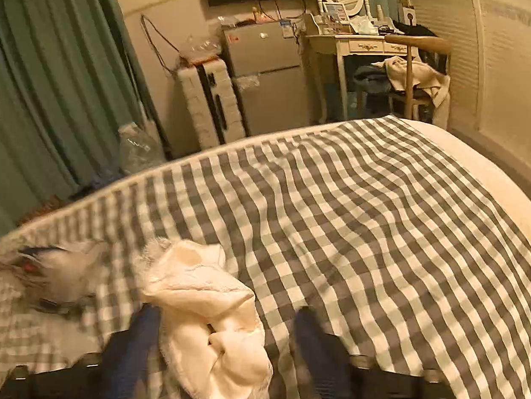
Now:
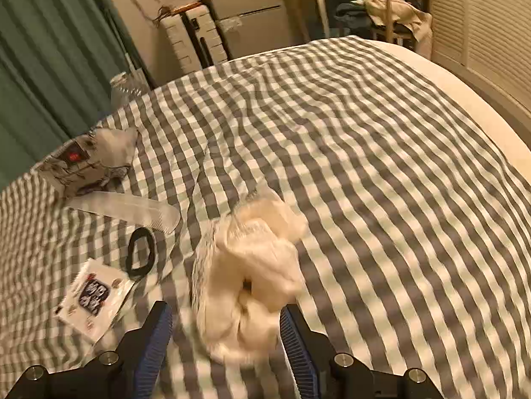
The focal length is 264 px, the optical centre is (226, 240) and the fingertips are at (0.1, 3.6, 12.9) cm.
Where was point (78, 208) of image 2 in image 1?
[38, 326]
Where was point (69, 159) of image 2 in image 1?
[26, 268]
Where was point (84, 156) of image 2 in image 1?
[39, 272]
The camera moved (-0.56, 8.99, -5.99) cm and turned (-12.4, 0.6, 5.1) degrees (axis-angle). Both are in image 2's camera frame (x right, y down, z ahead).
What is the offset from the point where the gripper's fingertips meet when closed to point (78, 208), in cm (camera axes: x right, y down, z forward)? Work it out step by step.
In image 1: (38, 326)
Lens distortion: too large to triangulate
Depth by eye: about 26.6 cm
Right of the camera: about -16.9 cm
Down from the camera: about -3.7 cm
From the fingertips = (right, down, depth) - fingertips = (-16.9, -3.7, 26.6) - (0.1, 3.6, 12.9) = (-17.0, -7.3, 13.7) cm
If I closed now, would that point be between the fingertips? no
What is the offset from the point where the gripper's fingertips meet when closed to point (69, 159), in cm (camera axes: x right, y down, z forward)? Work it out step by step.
In image 1: (26, 268)
Lens distortion: too large to triangulate
Depth by eye: about 24.1 cm
Right of the camera: about -17.1 cm
Down from the camera: about -8.9 cm
From the fingertips = (right, down, depth) - fingertips = (-17.1, -8.9, 24.1) - (0.1, 3.6, 12.9) = (-17.2, -12.5, 11.2) cm
If I closed now, would that point be between the fingertips? no
